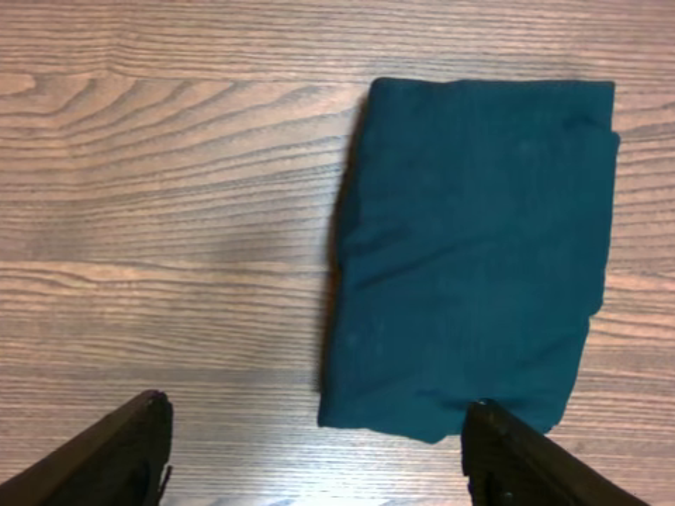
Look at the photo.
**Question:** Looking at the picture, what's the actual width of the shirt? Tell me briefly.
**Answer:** The true width of the shirt is 16.8 cm.

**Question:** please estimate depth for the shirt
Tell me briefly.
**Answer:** The range from the camera to the shirt is 27.4 cm.

